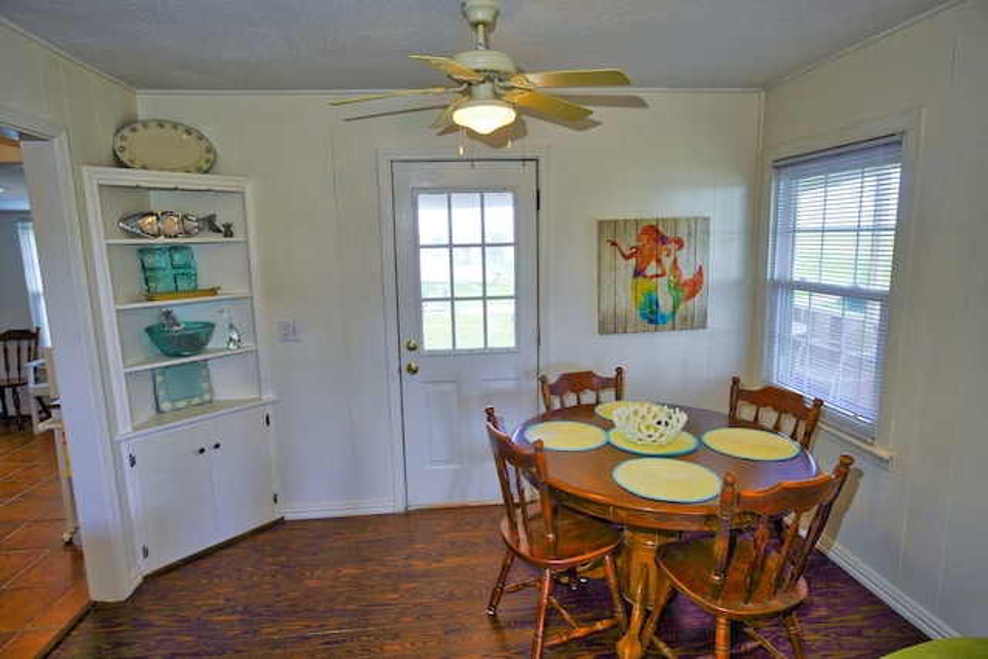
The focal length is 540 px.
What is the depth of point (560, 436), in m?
2.238
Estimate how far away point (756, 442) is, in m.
2.092
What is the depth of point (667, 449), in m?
2.094
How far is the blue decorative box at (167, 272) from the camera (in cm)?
272.0
